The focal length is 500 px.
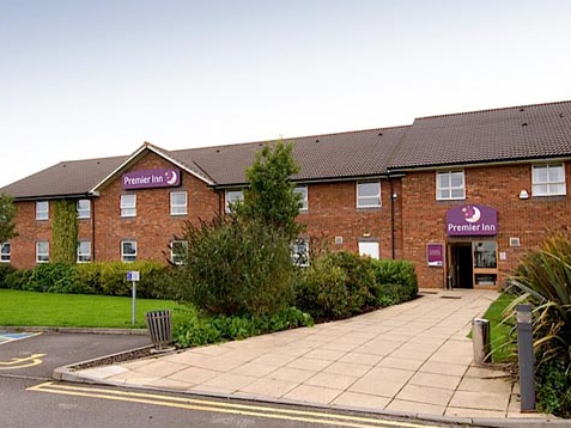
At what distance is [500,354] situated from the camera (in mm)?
7675

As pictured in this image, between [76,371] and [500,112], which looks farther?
[500,112]

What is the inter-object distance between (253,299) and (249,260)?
819mm

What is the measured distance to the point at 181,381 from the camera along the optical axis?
6.93 metres

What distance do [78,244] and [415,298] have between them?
829 inches

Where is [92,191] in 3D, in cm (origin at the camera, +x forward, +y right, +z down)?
(2932, -1151, -132)

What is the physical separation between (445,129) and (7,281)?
24.7 m

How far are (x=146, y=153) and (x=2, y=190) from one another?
12954mm

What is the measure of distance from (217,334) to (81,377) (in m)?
2.91

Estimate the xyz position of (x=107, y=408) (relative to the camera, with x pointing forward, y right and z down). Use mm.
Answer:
(5858, -2126, 2318)

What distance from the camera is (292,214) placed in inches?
710

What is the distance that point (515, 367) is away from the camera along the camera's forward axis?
6.67 m

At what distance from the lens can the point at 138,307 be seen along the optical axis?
53.3 feet

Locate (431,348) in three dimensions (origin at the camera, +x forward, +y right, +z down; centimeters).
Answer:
(894, 259, 239)

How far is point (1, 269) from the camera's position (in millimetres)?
27021

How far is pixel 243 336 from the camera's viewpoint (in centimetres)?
980

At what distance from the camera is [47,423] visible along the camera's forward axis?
17.5ft

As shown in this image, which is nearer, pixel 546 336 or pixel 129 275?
pixel 546 336

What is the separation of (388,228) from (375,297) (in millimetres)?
8873

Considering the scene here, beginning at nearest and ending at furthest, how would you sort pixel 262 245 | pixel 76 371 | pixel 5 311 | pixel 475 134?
1. pixel 76 371
2. pixel 262 245
3. pixel 5 311
4. pixel 475 134

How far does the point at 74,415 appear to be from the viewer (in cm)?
561

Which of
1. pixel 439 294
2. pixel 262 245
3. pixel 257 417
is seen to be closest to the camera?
pixel 257 417

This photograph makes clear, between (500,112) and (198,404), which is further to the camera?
(500,112)
